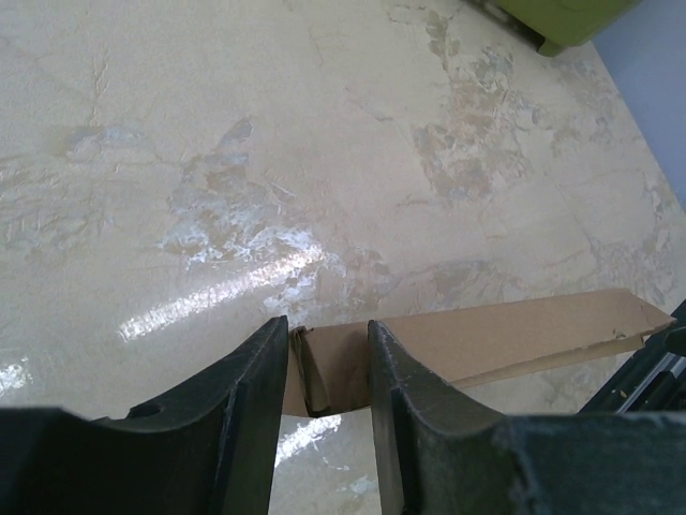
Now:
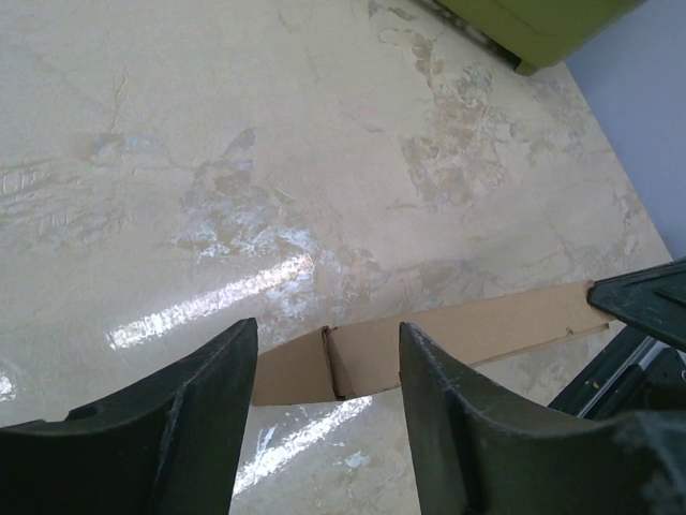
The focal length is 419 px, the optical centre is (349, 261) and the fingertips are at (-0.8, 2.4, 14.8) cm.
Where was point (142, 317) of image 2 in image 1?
[123, 331]
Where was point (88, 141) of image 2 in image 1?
[63, 134]
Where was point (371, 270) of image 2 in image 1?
[379, 274]
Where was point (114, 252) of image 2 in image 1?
[92, 259]
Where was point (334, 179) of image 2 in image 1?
[340, 174]
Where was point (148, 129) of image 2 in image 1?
[131, 120]
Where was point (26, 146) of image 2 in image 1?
out of view
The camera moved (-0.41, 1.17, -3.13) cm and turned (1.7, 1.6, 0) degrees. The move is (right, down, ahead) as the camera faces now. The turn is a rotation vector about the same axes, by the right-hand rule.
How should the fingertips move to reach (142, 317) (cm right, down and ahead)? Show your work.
Match in image 1: (123, 331)
Lens distortion: small
Without the rotation = (123, 331) rotated by (-1.7, -1.6, 0) degrees = (106, 345)
Parallax in x = 106 - 142 = -36 px
Pixels from centre = 106 - 349 = -243 px
Depth = (focal length * move right - pixels from centre * move ahead) / parallax = (419 * (-0.41) - (-243) * (-3.13)) / (-36) = (-171.79 - 760.59) / (-36) = -932.38 / (-36) = 25.9 cm
Right of the camera: about -13.0 cm
Down from the camera: about 3.5 cm
From the fingertips = (right, down, depth) - fingertips = (-13.0, 3.5, 25.9) - (-0.8, 2.4, 14.8) = (-12.2, 1.1, 11.1) cm
Between the fingers? no
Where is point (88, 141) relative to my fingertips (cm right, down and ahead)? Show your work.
Match in image 1: (63, 134)
Lens distortion: small
Without the rotation = (63, 134) rotated by (-1.7, -1.6, 0) degrees = (48, 145)
Parallax in x = 48 - 88 = -40 px
Pixels from centre = 48 - 349 = -301 px
Depth = (focal length * move right - pixels from centre * move ahead) / parallax = (419 * (-0.41) - (-301) * (-3.13)) / (-40) = (-171.79 - 942.13) / (-40) = -1113.92 / (-40) = 27.8 cm
Right of the camera: about -17.6 cm
Down from the camera: about -8.1 cm
From the fingertips = (right, down, depth) - fingertips = (-17.6, -8.1, 27.8) - (-0.8, 2.4, 14.8) = (-16.8, -10.5, 13.0) cm
Between the fingers? no
